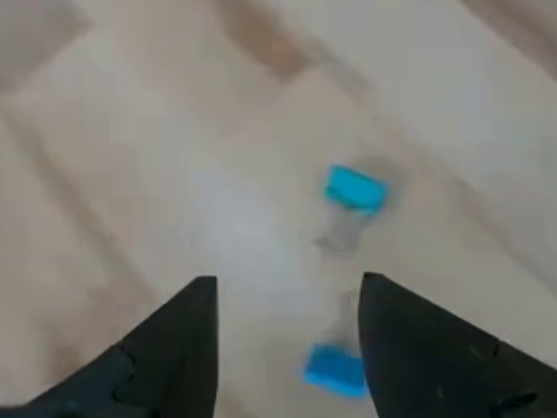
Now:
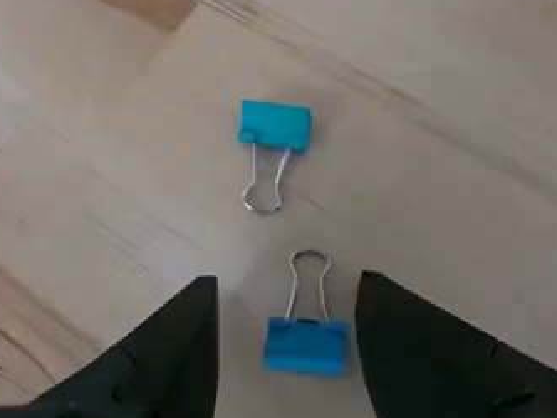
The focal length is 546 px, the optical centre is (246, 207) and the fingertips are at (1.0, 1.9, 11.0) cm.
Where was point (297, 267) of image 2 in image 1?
[347, 308]
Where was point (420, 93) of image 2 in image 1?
[479, 188]
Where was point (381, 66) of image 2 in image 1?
[455, 158]
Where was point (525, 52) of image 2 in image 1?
out of view
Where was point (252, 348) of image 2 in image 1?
[295, 363]
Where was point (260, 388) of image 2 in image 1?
[300, 397]
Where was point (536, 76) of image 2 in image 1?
out of view
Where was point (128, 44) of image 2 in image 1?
[248, 86]
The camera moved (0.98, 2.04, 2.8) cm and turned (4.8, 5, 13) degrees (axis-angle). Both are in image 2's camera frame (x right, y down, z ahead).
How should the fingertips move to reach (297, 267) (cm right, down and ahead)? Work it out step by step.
Same point in image 1: (347, 308)
Lens distortion: small
With the camera's turn undone = (347, 308) rotated by (-4.8, -5, -13) degrees = (325, 334)
Parallax in y = 334 - 267 = 67 px
Pixels from centre = 334 - 207 = 127 px
Depth = (focal length · move down - pixels from centre · move ahead) / parallax = (546 · 2.04 - 127 · 2.8) / 67 = (1113.84 - 355.6) / 67 = 758.24 / 67 = 11.3 cm
Right of the camera = (x - centre x) · depth / focal length = (297 - 246) · 11.3 / 546 = 1.1 cm
Down from the camera = (y - centre y) · depth / focal length = (267 - 207) · 11.3 / 546 = 1.2 cm
Offset = (right, down, depth) - fingertips = (1.1, 1.2, 11.3) - (1.0, 1.9, 11.0) = (0.1, -0.7, 0.3) cm
If I closed now, would that point be between the fingertips? maybe
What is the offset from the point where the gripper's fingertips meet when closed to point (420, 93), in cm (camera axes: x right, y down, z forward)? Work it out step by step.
Same point in image 1: (479, 188)
Lens distortion: small
With the camera's turn undone = (479, 188) rotated by (-4.8, -5, -13) degrees = (420, 188)
Parallax in y = 188 - 93 = 95 px
Pixels from centre = 188 - 207 = -19 px
Depth = (focal length · move down - pixels from centre · move ahead) / parallax = (546 · 2.04 - (-19) · 2.8) / 95 = (1113.84 - (-53.2)) / 95 = 1167.04 / 95 = 12.3 cm
Right of the camera = (x - centre x) · depth / focal length = (420 - 246) · 12.3 / 546 = 3.9 cm
Down from the camera = (y - centre y) · depth / focal length = (93 - 207) · 12.3 / 546 = -2.6 cm
Offset = (right, down, depth) - fingertips = (3.9, -2.6, 12.3) - (1.0, 1.9, 11.0) = (2.9, -4.5, 1.3) cm
If I closed now, would that point be between the fingertips? no
